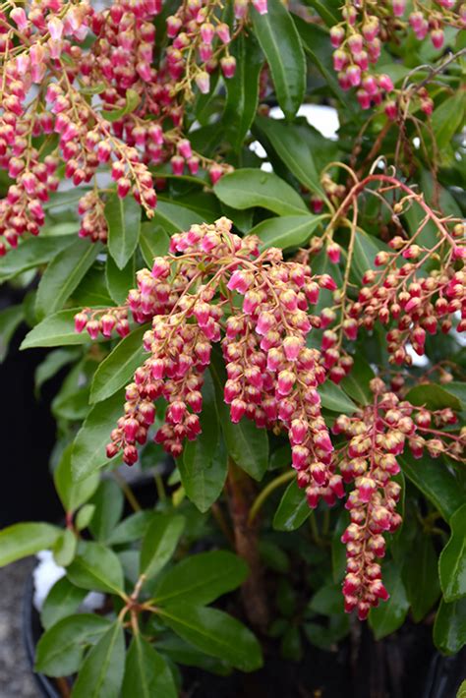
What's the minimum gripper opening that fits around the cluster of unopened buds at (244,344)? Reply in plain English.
About 4.2in across.
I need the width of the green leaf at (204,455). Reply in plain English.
Somewhere near 0.7in.
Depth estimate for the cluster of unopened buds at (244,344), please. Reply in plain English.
Estimated at 19.2in.
